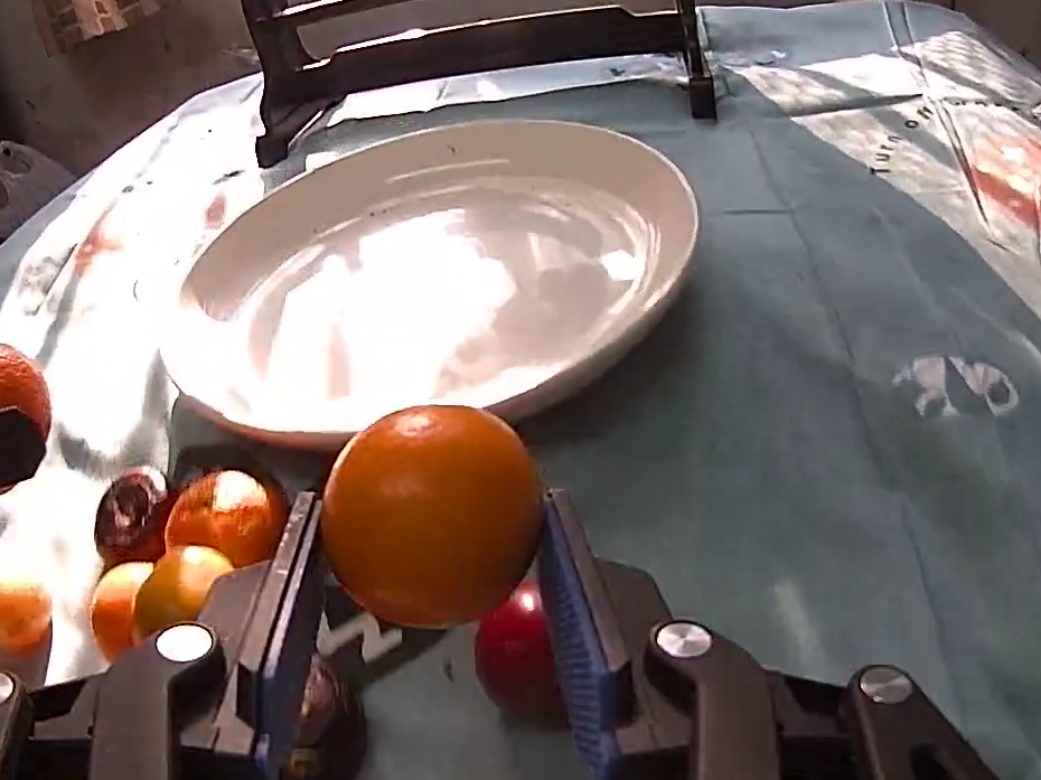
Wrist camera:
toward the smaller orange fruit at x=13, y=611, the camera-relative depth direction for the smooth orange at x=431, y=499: farther
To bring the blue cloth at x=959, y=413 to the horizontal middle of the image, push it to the left.
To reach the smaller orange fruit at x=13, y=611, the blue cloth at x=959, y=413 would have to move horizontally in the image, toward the left.
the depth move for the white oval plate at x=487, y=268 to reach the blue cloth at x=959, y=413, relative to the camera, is closer
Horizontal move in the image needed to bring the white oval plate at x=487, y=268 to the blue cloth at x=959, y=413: right.
